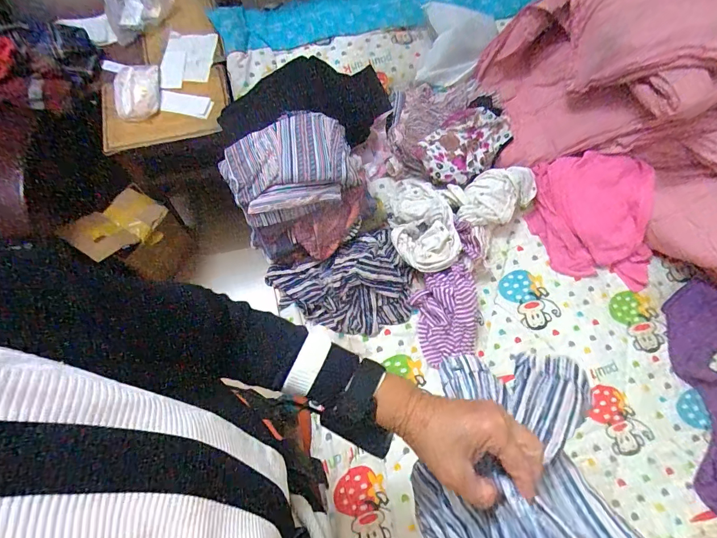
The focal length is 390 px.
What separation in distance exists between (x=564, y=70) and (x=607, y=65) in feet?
0.486

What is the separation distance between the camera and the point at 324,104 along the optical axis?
1092 millimetres

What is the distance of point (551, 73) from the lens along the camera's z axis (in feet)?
3.237

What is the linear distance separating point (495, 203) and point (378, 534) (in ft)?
2.394

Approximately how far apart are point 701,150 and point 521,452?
2.995ft

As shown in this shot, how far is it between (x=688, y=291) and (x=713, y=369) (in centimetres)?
17.2

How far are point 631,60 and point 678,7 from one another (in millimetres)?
106

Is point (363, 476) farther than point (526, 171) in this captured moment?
No

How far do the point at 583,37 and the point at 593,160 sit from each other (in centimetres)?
27.6

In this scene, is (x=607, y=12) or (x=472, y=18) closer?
(x=607, y=12)

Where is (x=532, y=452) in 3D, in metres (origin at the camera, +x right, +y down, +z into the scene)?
(0.140, 0.148, 0.320)

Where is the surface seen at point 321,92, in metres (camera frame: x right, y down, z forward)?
(-0.102, -0.486, 1.047)

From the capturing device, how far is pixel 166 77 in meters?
0.920

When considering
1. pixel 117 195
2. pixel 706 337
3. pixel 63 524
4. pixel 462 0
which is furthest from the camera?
pixel 462 0

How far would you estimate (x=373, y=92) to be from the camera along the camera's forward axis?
111.3cm

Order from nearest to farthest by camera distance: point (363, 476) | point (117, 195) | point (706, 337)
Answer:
point (363, 476)
point (706, 337)
point (117, 195)

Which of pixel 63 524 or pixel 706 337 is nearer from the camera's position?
pixel 63 524

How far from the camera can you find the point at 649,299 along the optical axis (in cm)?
91.4

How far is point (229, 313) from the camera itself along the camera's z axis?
1.167 ft

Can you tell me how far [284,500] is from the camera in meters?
0.292

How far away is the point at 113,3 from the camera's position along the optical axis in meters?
0.834

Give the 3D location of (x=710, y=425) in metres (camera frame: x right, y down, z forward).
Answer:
(0.735, 0.326, 0.838)

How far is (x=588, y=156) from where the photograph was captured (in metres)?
0.935
